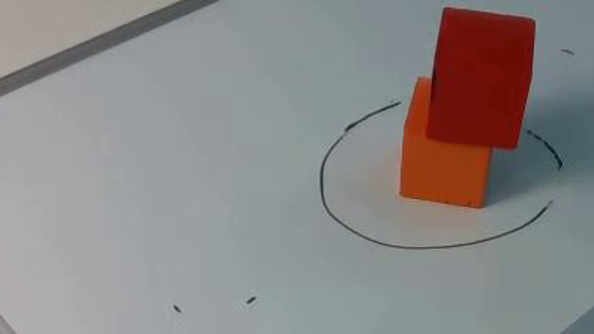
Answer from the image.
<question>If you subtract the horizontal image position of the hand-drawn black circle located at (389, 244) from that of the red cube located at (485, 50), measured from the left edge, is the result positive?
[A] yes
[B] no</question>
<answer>[A] yes</answer>
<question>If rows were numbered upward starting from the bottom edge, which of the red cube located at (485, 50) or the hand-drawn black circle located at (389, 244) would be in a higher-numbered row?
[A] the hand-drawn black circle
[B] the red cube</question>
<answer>[B] the red cube</answer>
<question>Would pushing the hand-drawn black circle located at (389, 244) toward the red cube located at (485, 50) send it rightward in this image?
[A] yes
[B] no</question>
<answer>[A] yes</answer>
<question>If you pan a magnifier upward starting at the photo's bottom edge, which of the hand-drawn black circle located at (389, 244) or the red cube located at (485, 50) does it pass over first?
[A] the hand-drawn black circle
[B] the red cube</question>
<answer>[A] the hand-drawn black circle</answer>
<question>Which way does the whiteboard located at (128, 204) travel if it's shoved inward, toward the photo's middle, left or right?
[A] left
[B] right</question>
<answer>[B] right</answer>
